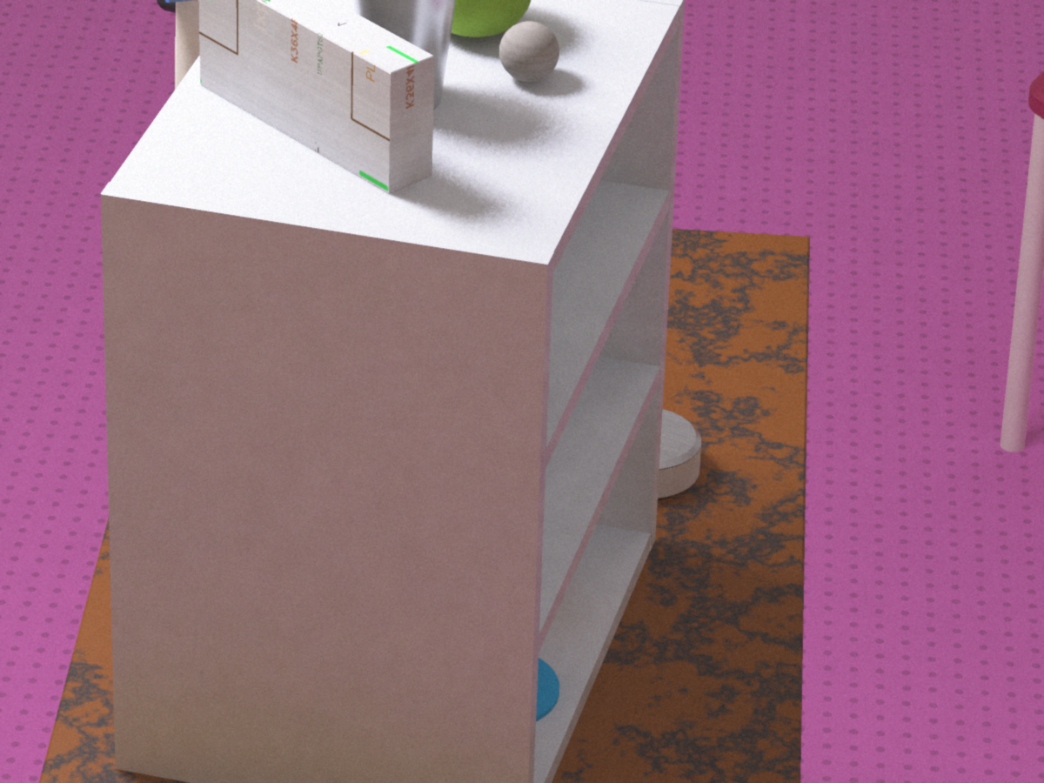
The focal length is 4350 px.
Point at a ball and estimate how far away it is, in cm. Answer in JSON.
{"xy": [529, 51], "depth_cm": 284.7}
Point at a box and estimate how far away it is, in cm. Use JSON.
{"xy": [324, 83], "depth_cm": 275.1}
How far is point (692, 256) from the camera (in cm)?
357.9
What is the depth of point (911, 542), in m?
4.815
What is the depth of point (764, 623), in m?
3.138
